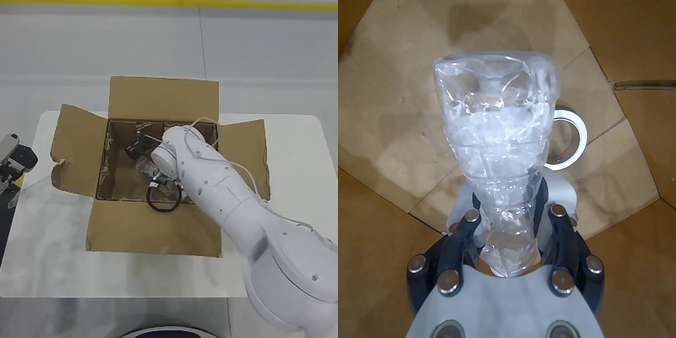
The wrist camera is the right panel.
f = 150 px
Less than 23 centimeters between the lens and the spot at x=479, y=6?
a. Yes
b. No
a.
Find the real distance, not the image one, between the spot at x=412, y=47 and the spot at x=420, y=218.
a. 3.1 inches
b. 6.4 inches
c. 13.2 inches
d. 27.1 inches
b.
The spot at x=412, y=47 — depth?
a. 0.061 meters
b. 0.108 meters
b.
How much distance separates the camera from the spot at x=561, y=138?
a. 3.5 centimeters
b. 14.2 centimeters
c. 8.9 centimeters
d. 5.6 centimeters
b.
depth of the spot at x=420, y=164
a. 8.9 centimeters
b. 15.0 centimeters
b.
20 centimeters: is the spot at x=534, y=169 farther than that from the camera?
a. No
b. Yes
a.
